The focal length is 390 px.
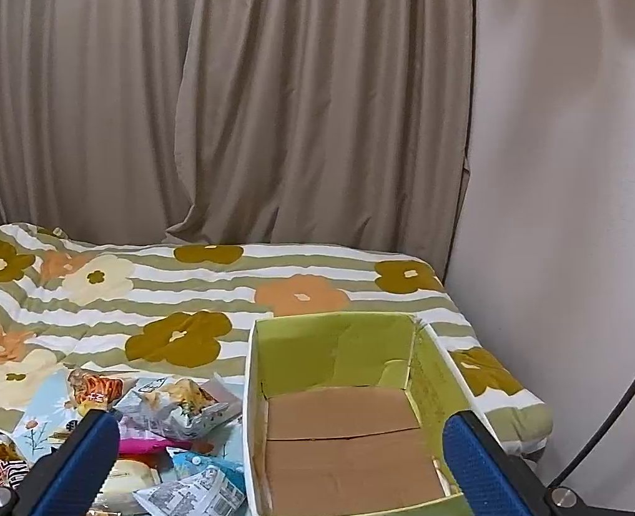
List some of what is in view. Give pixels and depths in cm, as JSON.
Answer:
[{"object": "striped flower quilt", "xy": [167, 303], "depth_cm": 111.8}, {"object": "silver-blue pouch", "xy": [197, 505], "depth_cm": 31.2}]

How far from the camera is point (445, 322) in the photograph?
42.88 inches

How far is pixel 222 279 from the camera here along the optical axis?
127.8cm

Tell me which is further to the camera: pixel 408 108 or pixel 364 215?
pixel 364 215

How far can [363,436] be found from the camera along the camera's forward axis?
0.483m

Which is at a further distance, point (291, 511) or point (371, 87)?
point (371, 87)

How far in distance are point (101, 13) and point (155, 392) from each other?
1574 millimetres

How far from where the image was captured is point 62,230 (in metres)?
1.608

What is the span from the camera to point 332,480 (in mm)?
411

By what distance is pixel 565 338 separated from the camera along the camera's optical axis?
0.829 meters

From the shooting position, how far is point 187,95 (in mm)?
1273

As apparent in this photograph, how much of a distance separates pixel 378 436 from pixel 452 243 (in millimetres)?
1258

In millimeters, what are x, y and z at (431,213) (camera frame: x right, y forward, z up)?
(487, 1580, 194)

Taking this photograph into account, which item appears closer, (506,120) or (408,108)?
(506,120)

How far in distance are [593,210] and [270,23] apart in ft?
4.041

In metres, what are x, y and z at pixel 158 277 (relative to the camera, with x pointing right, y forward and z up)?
(-0.546, 1.246, -0.060)

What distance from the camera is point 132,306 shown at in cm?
108.4

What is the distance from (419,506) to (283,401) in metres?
0.297
